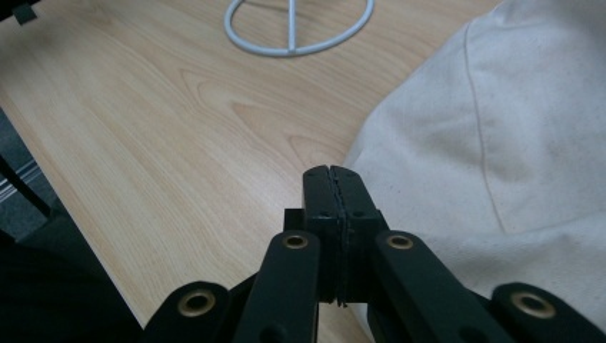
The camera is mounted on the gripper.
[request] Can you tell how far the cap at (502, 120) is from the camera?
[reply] Roughly 6.1 inches from the viewpoint.
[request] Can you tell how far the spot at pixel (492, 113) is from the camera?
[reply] Roughly 6.1 inches from the viewpoint.
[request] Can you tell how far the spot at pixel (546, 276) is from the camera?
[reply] Roughly 4.4 inches from the viewpoint.
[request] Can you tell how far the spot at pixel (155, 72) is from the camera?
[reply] Roughly 10.4 inches from the viewpoint.
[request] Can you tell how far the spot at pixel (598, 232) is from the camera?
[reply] Roughly 4.9 inches from the viewpoint.
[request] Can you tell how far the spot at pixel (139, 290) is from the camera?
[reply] Roughly 6.4 inches from the viewpoint.
